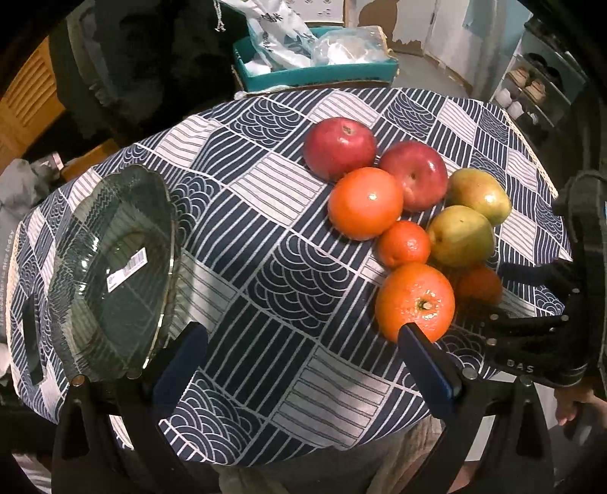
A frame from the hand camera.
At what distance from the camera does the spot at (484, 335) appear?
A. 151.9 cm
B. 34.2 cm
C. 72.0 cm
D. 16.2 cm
D.
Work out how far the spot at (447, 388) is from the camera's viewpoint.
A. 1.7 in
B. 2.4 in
B.
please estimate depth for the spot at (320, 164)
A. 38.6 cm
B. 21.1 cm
B.
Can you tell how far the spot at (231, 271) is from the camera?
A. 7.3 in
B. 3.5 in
A.
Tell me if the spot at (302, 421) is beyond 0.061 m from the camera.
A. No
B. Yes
B.
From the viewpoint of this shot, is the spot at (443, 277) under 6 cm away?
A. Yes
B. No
B.
